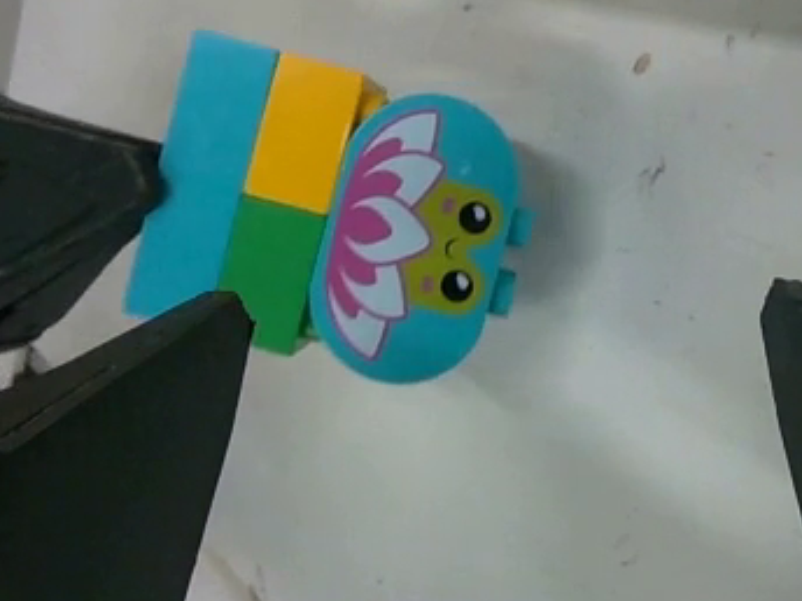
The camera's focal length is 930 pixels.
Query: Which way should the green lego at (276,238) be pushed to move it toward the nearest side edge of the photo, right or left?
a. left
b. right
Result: a
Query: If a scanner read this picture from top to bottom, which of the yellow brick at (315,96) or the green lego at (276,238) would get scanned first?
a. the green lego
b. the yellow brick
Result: b
